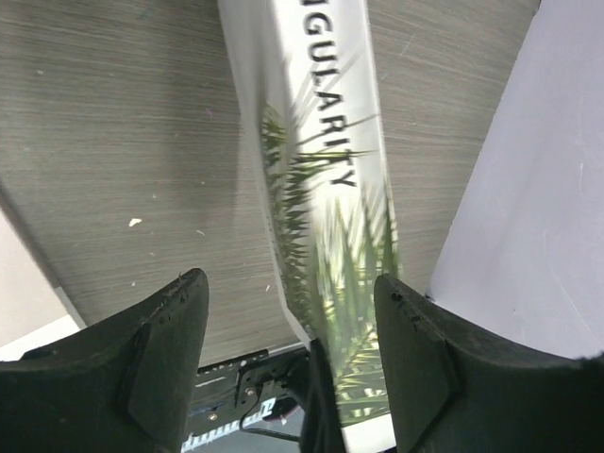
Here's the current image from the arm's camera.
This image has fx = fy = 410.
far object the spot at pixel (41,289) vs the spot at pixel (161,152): spot at pixel (161,152)
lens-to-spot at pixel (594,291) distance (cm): 55.3
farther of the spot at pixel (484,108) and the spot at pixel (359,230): spot at pixel (484,108)
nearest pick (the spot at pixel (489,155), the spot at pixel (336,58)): spot at pixel (336,58)
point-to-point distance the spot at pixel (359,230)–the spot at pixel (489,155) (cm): 54.5
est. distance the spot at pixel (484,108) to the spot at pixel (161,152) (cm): 46.6
